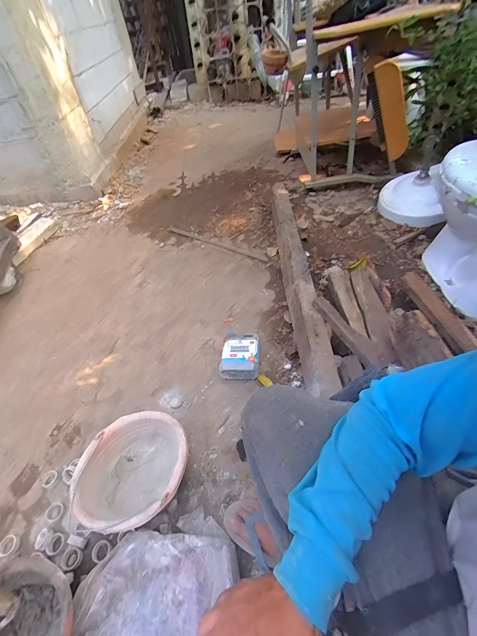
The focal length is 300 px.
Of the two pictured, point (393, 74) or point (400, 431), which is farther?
point (393, 74)

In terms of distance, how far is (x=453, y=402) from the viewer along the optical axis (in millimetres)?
283

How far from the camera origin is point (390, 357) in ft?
2.915

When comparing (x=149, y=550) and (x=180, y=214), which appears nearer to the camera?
(x=149, y=550)

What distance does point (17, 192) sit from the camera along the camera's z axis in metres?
2.005

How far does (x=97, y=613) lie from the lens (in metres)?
0.593

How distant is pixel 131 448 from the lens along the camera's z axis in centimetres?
80.6

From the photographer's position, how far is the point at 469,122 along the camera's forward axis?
146.9cm

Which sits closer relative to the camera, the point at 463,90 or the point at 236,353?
the point at 236,353

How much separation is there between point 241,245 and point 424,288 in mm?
843

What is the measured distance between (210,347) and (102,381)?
39.3cm

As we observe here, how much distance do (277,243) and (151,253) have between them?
0.663 meters

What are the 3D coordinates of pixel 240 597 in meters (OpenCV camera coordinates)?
(0.002, 0.289, 0.315)

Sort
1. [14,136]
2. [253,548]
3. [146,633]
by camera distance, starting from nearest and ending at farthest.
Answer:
1. [146,633]
2. [253,548]
3. [14,136]

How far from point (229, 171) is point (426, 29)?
1.276 metres

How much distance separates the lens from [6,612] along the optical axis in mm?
523

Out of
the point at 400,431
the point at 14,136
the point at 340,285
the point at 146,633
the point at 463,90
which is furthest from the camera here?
the point at 14,136

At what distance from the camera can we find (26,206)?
6.737 ft

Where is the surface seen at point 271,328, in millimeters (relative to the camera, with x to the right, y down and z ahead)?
(123, 41, 1145)

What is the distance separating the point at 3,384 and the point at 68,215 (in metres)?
1.262

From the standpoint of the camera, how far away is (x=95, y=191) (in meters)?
2.057

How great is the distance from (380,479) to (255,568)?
49.9 cm

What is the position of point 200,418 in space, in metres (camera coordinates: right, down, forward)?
(-0.115, 0.309, 0.936)
